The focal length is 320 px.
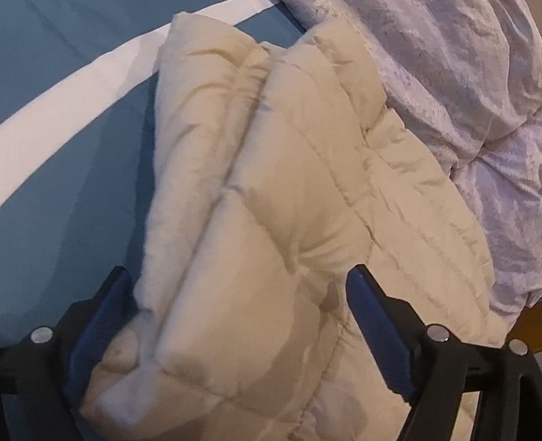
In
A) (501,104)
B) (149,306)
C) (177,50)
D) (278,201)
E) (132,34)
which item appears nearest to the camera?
(149,306)

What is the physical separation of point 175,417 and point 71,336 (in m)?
0.04

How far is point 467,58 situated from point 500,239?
0.36 m

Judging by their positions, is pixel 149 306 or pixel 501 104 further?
pixel 501 104

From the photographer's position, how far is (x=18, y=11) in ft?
0.34

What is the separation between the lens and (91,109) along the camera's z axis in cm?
12.8

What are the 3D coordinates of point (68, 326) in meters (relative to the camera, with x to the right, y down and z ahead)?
(-0.053, 0.030, 0.068)

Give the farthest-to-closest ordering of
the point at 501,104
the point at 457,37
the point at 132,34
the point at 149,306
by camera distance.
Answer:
the point at 501,104, the point at 457,37, the point at 132,34, the point at 149,306

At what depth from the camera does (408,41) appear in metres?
0.34

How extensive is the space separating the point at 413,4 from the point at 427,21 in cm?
3.0

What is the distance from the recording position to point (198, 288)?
0.264 ft

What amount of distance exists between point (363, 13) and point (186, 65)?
1.072 feet

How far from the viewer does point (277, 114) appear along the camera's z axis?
118mm

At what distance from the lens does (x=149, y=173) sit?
0.470 ft

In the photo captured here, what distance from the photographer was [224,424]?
0.279 ft

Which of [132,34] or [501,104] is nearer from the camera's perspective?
[132,34]

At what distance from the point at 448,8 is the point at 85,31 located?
429 millimetres

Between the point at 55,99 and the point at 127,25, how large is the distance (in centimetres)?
8.1

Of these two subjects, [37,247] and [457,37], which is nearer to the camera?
[37,247]

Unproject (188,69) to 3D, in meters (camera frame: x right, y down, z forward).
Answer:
(-0.035, -0.065, 0.122)

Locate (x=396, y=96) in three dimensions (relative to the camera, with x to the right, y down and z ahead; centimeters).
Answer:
(17.5, -16.4, 38.2)

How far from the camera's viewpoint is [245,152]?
0.11 metres

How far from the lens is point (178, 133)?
106 millimetres
